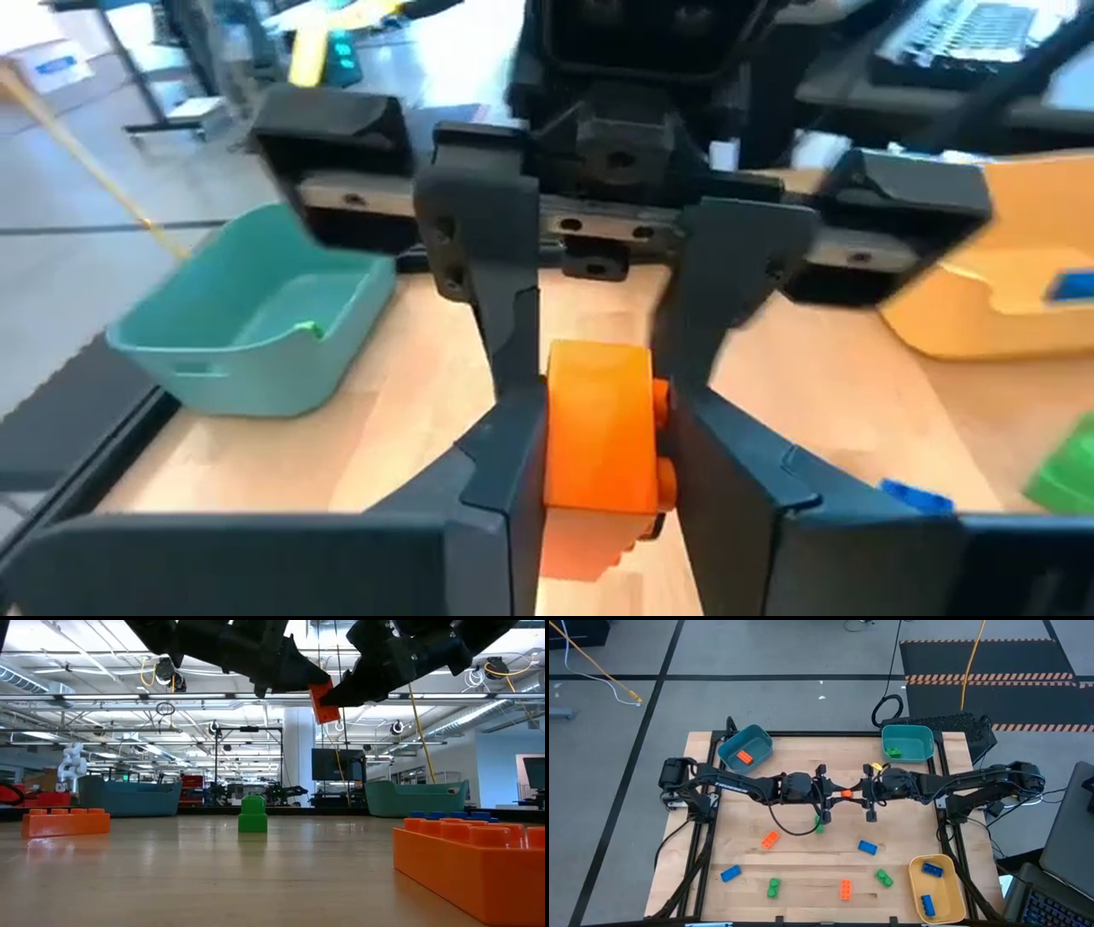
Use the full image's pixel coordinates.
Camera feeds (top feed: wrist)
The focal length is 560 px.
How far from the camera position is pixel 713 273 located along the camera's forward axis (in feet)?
0.42

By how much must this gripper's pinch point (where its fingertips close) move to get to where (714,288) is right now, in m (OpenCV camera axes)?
(0.028, -0.025, 0.019)

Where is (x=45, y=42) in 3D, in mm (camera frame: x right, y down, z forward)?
(-3619, -1944, 3927)

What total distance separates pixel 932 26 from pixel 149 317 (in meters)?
0.83

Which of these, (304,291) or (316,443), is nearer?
(316,443)

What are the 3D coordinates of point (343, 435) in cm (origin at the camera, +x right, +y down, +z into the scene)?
(-14.0, 8.2, 37.5)

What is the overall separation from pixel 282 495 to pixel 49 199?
406.5 centimetres

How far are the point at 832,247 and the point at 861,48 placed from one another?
0.61 meters

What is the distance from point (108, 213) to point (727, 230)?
148.90 inches

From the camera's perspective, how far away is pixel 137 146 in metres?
3.82

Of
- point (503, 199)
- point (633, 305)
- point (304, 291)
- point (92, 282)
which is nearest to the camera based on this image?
point (503, 199)

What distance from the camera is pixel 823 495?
0.203 ft

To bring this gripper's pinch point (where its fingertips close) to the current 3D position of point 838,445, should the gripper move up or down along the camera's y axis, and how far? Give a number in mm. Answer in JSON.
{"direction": "down", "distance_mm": 58}

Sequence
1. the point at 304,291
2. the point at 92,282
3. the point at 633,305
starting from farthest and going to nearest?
1. the point at 92,282
2. the point at 304,291
3. the point at 633,305

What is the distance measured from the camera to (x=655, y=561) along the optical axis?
28.2cm

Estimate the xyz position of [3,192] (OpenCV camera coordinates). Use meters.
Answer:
(-3.342, -0.742, 3.351)

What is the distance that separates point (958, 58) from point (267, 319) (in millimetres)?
703

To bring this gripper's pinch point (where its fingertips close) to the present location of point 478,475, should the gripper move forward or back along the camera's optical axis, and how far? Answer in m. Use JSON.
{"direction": "back", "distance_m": 0.043}

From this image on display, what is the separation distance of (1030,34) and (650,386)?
2.400 feet

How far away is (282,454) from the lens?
1.208ft

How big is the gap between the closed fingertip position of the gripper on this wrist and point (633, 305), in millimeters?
346

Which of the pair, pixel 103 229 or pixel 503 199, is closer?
pixel 503 199

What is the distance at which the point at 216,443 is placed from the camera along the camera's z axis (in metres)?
0.38

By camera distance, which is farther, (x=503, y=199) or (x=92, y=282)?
(x=92, y=282)

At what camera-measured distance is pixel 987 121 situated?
1.293 feet

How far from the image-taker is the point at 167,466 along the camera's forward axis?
370 mm

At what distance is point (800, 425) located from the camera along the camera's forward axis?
33.8 cm
